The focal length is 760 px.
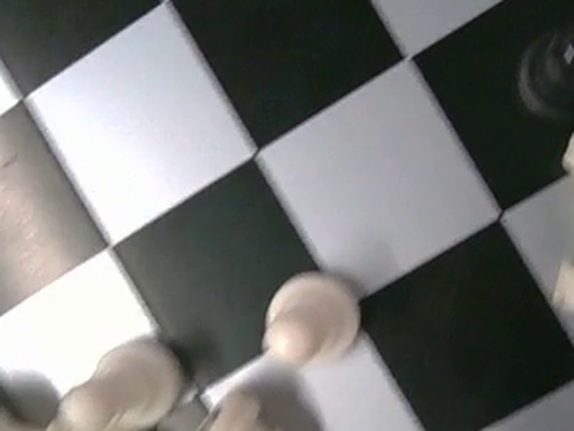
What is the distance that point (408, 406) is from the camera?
0.434 feet

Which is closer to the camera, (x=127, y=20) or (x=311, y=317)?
(x=311, y=317)

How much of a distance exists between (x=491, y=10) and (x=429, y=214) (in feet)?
0.12

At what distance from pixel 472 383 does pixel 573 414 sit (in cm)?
1.9

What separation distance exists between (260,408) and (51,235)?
0.05 metres

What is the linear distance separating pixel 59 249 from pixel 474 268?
0.08 metres

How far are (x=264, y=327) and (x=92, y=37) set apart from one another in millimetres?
61

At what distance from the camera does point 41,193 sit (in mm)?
149

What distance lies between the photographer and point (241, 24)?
140 mm

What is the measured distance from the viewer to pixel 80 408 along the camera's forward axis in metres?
0.12

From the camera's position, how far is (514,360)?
0.13m

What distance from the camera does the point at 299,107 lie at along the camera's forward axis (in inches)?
5.40

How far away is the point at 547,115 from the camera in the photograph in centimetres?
12.2

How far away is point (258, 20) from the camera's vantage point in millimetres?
139

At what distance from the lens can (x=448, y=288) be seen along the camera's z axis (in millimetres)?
130

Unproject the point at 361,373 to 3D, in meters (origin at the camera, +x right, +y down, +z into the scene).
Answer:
(0.013, 0.028, 0.134)

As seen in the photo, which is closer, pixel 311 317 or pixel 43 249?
pixel 311 317

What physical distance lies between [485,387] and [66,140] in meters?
0.09

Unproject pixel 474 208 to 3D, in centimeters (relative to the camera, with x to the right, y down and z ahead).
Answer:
(3.2, -0.1, 12.9)

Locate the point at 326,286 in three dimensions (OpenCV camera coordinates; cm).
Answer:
(0.7, 1.2, 13.1)

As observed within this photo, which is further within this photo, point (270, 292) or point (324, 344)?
point (270, 292)
